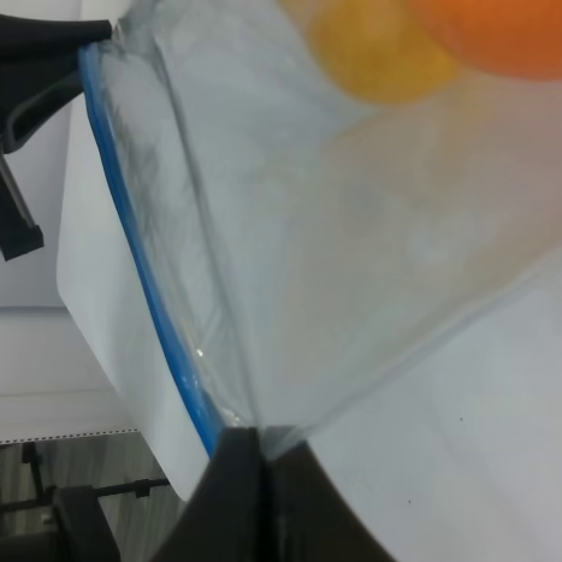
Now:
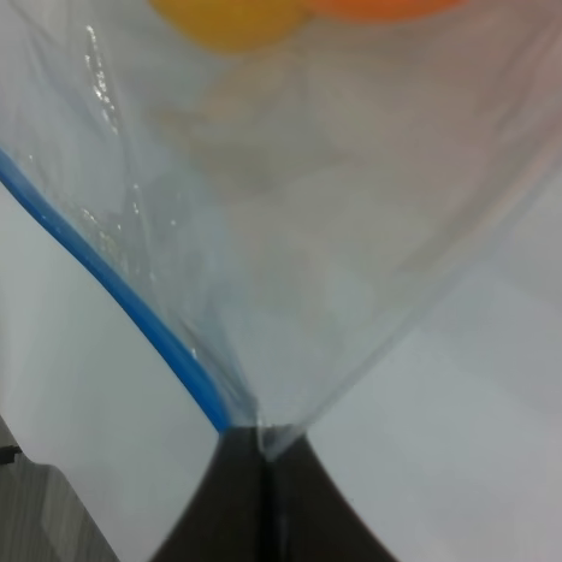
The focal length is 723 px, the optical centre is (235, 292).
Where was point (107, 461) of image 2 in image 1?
hidden
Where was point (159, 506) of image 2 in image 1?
hidden
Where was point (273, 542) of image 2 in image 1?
on the gripper
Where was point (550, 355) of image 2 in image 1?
out of view
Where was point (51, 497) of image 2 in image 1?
hidden
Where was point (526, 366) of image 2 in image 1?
out of view
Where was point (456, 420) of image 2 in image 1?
out of view
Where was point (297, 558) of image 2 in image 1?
on the gripper
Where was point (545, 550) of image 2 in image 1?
out of view
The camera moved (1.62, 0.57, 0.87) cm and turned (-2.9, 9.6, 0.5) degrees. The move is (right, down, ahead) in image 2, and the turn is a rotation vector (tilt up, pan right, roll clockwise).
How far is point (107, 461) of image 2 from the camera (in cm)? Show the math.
Same point in image 1: hidden, so can't triangulate
Depth ≈ 36.0 cm
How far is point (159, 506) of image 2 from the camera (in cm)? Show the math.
Same point in image 1: hidden, so can't triangulate
Depth ≈ 31.9 cm
